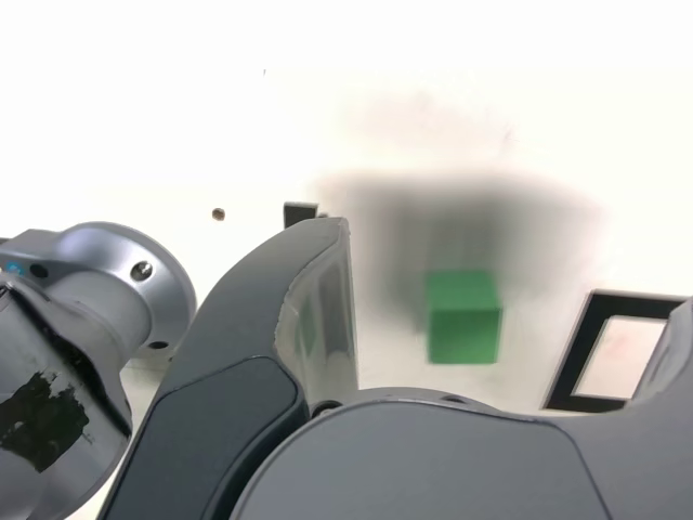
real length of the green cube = 5.5 cm
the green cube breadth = 3.9 cm
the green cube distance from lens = 22.8 cm
